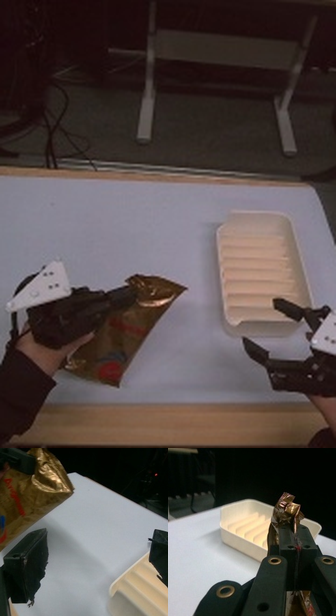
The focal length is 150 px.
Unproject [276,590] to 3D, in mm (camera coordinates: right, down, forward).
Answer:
(9, 21, 53)

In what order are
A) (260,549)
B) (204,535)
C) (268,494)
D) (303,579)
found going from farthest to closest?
(268,494) → (204,535) → (260,549) → (303,579)

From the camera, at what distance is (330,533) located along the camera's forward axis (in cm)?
85.6

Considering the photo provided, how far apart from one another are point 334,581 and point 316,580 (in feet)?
0.066

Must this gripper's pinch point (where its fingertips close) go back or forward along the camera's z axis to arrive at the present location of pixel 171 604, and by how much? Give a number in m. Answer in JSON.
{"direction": "forward", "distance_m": 0.148}

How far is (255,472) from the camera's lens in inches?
43.92

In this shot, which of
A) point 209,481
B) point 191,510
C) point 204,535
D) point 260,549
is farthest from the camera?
point 191,510

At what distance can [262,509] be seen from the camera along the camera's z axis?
0.448 meters

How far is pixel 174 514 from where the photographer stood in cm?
188.1

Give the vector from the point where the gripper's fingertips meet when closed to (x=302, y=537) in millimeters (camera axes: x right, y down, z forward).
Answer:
(0, -3, -23)

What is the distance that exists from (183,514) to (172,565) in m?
1.720

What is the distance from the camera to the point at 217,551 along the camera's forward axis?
382mm

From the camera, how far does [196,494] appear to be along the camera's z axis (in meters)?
2.428

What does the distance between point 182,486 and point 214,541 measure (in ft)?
6.924

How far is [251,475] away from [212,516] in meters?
0.713

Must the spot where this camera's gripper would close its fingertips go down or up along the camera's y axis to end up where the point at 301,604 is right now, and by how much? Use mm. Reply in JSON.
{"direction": "down", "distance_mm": 35}

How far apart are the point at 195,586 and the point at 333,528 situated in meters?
0.808

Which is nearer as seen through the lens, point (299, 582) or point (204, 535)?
point (299, 582)

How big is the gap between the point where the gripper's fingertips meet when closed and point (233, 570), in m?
0.244

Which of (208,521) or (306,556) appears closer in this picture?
(306,556)

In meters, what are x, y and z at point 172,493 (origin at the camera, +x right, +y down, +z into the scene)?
(-1.038, -0.509, 2.206)

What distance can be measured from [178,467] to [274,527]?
2.366m

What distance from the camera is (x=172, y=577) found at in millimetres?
304

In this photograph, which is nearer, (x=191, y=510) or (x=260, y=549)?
(x=260, y=549)

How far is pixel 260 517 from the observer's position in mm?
434

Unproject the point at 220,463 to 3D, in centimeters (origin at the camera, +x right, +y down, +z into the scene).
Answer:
(-25.8, -58.1, 134.4)

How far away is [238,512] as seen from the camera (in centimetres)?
43.7
